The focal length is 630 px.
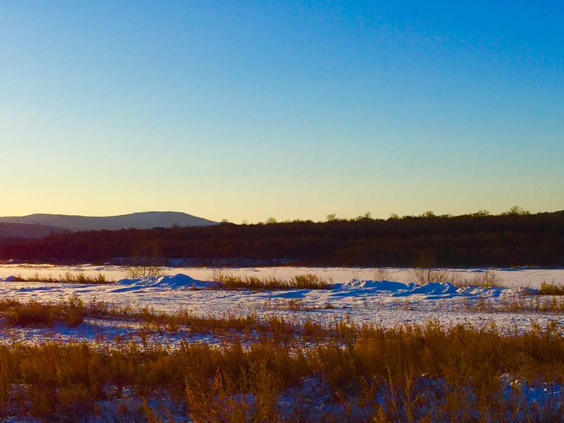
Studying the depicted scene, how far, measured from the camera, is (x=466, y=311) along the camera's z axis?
16069 millimetres

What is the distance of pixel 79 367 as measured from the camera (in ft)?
30.9

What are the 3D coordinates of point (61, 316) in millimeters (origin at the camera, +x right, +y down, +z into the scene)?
(-5640, 2720, 15702)

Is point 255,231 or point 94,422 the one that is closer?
point 94,422

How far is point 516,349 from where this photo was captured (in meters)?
9.98

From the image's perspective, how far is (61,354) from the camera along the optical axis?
407 inches

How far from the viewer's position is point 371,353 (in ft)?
31.8

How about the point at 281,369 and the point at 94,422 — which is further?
the point at 281,369

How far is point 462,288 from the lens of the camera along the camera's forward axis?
68.8ft

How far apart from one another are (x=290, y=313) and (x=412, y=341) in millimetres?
6125

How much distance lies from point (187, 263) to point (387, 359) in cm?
3385

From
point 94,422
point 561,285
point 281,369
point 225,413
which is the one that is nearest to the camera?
point 225,413

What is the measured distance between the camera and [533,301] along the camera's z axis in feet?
59.0

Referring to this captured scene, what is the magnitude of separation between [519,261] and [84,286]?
2253cm

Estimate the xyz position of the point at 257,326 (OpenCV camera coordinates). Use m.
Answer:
(-0.53, 2.50, 13.34)

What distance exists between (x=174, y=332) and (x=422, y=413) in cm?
729

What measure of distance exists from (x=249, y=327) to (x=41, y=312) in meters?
6.24

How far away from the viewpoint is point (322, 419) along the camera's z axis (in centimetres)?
736

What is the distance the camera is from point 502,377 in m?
8.37

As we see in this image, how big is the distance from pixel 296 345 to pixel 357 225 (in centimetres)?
4367

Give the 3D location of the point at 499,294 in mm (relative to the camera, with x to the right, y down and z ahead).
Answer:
(6608, 2600, 19342)

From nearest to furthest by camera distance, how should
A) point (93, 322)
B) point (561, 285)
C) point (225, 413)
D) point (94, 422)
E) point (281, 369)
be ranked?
1. point (225, 413)
2. point (94, 422)
3. point (281, 369)
4. point (93, 322)
5. point (561, 285)

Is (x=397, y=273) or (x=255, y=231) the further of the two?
(x=255, y=231)
